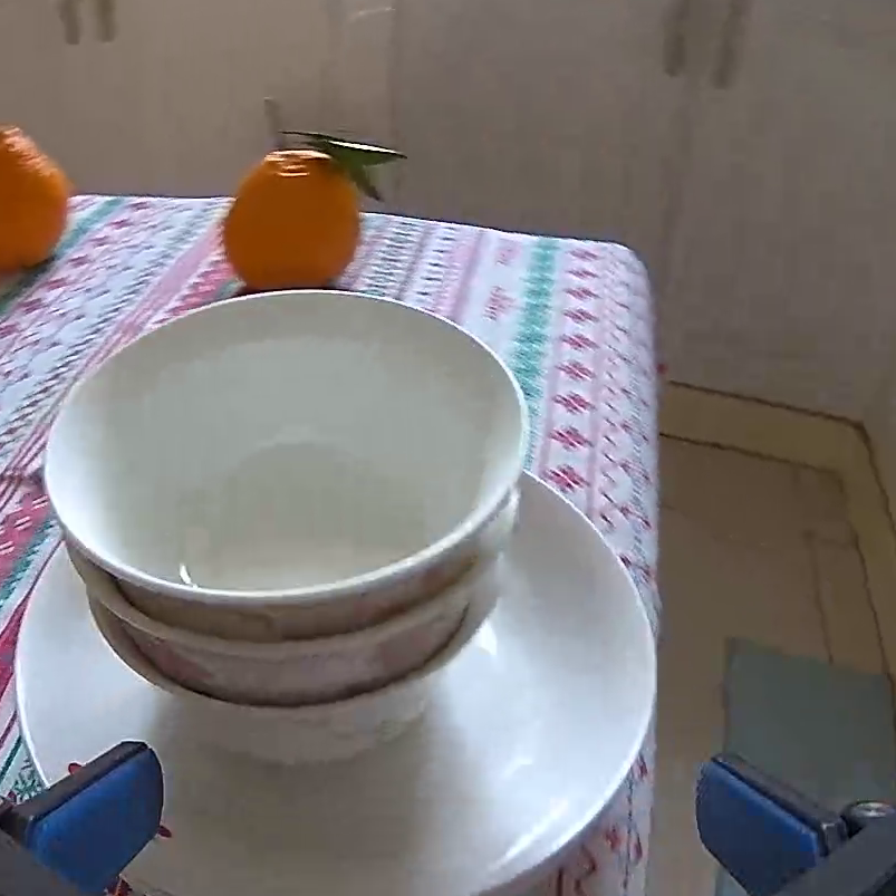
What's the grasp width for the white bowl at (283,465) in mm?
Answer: About 108 millimetres across.
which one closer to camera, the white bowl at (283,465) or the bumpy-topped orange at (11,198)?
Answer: The nearer one is the white bowl.
